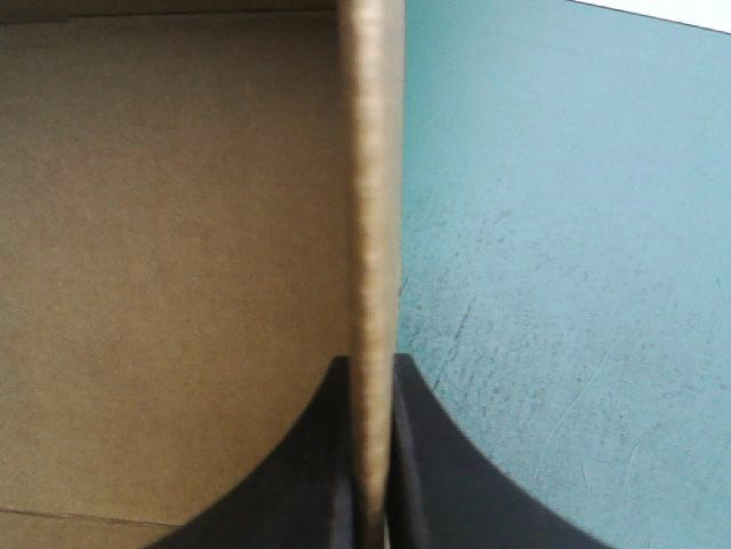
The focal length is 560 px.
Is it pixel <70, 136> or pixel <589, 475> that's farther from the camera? pixel <589, 475>
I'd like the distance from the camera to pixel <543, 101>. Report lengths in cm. about 44.3 centimeters
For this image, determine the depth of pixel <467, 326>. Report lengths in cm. about 38.0 centimeters
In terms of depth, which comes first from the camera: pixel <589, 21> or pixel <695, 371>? pixel <695, 371>
